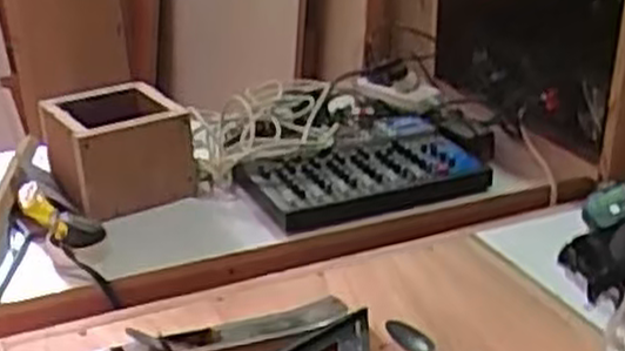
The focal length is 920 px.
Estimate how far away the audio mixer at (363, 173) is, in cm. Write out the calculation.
Opposite edges: (249, 196), (466, 149)
Real size ≈ 33.4 cm
Size in pixels = √((466 - 249)² + (196 - 149)²) = 222 px
Depth = focal length × real size / size in pixels = 920 × 33.4 / 222 = 138.4 cm
